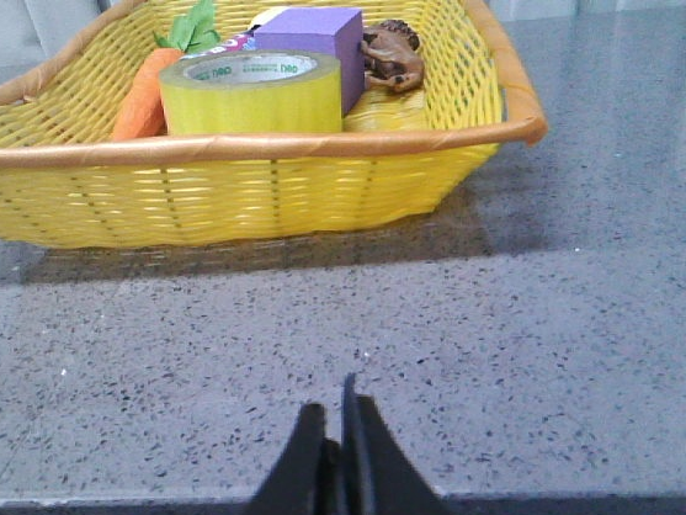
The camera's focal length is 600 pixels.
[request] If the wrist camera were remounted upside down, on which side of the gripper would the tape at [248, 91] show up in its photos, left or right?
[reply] Right.
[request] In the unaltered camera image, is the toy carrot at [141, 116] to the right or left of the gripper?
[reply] Left.
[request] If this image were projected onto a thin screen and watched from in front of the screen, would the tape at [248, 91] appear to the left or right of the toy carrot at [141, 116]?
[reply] Right.
